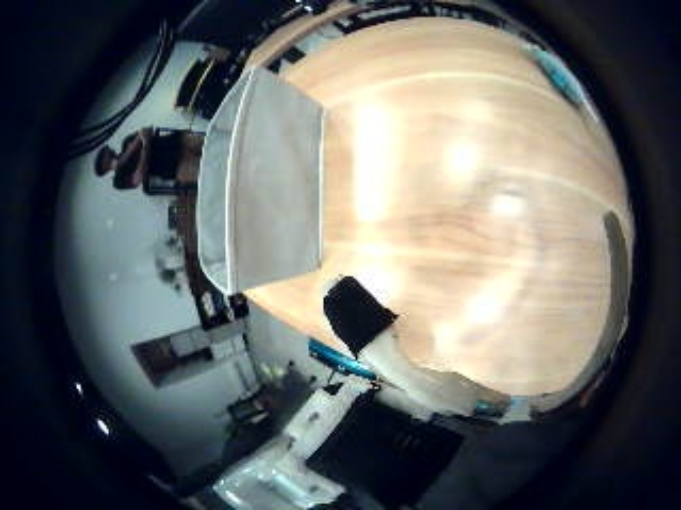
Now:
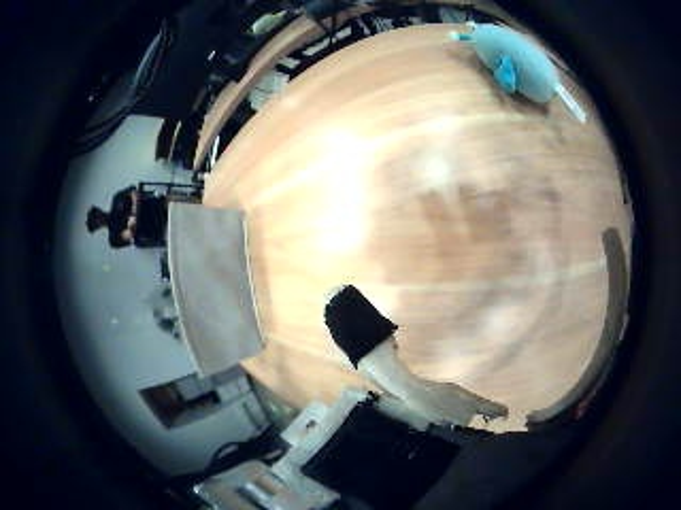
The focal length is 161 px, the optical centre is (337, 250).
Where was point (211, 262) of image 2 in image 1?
[286, 136]
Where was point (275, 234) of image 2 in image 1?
[377, 122]
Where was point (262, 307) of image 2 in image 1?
[334, 209]
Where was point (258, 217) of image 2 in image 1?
[348, 110]
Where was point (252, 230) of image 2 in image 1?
[334, 124]
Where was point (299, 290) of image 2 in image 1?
[410, 174]
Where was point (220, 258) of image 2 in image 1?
[296, 137]
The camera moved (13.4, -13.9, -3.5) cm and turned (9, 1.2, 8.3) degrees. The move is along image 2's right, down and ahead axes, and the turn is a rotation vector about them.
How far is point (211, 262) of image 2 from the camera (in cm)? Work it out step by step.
Same point in image 1: (286, 136)
Lens distortion: too large to triangulate
Depth ~ 24.8 cm
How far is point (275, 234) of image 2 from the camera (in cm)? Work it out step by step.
Same point in image 1: (377, 122)
Lens distortion: too large to triangulate
Depth ~ 26.0 cm
